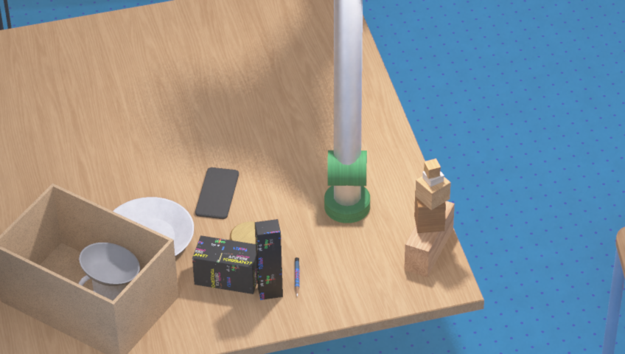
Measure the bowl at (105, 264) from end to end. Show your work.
Actual size ≈ 11.6 cm
Opposite edges: (80, 264), (138, 264)
Size in pixels = 138 − 80 = 58 px
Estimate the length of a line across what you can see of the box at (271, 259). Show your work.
Actual size ≈ 4.9 cm
Opposite edges: (257, 260), (281, 259)
Size in pixels = √((281 − 257)² + (260 − 259)²) = 24 px
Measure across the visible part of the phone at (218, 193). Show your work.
Actual size ≈ 7.1 cm
Opposite edges: (201, 188), (232, 197)
Size in pixels = √((232 − 201)² + (197 − 188)²) = 32 px
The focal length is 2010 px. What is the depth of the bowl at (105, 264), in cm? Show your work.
Depth = focal length × actual size / size in pixels = 2010 × 11.6 / 58 = 402.0 cm
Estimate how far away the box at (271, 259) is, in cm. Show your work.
Depth = focal length × actual size / size in pixels = 2010 × 4.9 / 24 = 410.4 cm
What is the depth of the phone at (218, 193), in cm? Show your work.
Depth = focal length × actual size / size in pixels = 2010 × 7.1 / 32 = 446.0 cm
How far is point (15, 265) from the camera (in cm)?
396.1
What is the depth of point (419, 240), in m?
4.08
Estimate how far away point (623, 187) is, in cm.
515.9
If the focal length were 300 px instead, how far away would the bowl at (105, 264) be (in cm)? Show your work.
Depth = focal length × actual size / size in pixels = 300 × 11.6 / 58 = 60.0 cm
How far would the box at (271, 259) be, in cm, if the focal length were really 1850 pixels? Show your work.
Depth = focal length × actual size / size in pixels = 1850 × 4.9 / 24 = 377.7 cm
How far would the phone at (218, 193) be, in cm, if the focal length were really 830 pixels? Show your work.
Depth = focal length × actual size / size in pixels = 830 × 7.1 / 32 = 184.2 cm
